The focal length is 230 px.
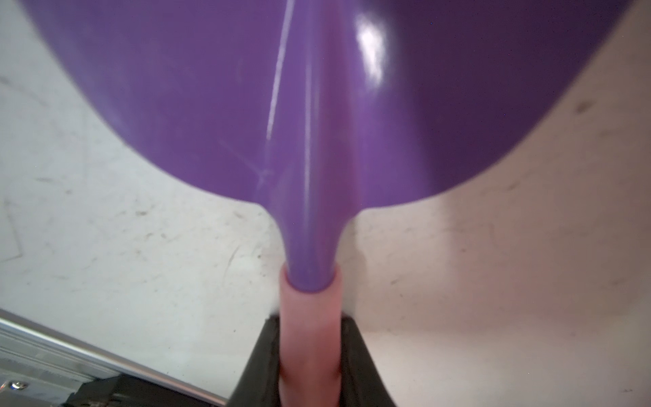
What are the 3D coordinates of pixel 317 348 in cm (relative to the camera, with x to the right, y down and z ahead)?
(0.1, 4.0, 6.7)

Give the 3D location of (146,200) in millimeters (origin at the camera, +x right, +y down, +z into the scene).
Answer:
(-44, -1, 60)

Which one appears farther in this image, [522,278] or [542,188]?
[522,278]

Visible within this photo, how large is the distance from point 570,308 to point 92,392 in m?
0.274

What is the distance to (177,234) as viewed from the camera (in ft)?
0.221

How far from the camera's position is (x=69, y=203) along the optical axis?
0.061 m

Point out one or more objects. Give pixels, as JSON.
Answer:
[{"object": "shovel", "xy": [317, 105]}]

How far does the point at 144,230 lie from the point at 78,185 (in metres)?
0.018

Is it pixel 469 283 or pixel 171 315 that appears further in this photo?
pixel 171 315

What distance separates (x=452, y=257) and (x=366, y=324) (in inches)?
1.88

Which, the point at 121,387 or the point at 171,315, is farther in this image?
the point at 121,387

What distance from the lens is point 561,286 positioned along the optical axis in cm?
7.8

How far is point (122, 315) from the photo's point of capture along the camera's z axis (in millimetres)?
101

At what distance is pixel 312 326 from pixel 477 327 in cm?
7.8

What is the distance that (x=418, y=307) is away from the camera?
3.50 inches

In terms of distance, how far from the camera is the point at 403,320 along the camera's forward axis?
0.095 metres

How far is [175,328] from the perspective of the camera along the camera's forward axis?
107 mm

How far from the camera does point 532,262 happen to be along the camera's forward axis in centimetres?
7.0
